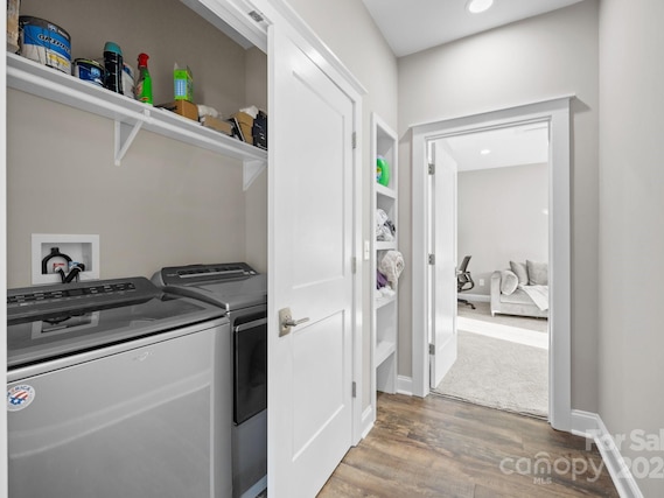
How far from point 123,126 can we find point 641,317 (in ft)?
8.05

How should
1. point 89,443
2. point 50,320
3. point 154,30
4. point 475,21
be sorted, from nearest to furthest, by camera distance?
point 89,443 → point 50,320 → point 154,30 → point 475,21

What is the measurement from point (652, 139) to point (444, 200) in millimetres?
1620

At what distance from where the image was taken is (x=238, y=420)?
132cm

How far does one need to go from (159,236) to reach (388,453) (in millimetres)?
1734

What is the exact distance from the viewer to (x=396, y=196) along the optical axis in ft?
8.39

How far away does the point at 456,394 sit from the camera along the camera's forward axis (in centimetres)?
252

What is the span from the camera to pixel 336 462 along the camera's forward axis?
1.71m

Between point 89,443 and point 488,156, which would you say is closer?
point 89,443

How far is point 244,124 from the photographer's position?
6.32 ft

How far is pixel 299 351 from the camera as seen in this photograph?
4.54 feet

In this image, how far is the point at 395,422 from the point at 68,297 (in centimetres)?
194

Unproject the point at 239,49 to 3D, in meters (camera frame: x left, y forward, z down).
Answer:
(0.65, 2.30, -1.41)

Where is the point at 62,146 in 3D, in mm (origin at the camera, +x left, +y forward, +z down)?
(1110, 1344, -423)

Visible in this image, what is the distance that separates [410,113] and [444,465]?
93.1 inches

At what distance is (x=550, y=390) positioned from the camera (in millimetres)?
2130

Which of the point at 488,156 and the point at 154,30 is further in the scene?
the point at 488,156

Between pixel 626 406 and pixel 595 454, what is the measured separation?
1.73 feet

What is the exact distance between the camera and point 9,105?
1.18 metres

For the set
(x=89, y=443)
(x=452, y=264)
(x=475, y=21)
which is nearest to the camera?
(x=89, y=443)

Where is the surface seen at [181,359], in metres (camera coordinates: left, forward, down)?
(0.51, 1.10, 0.37)

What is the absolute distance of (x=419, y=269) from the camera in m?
2.51
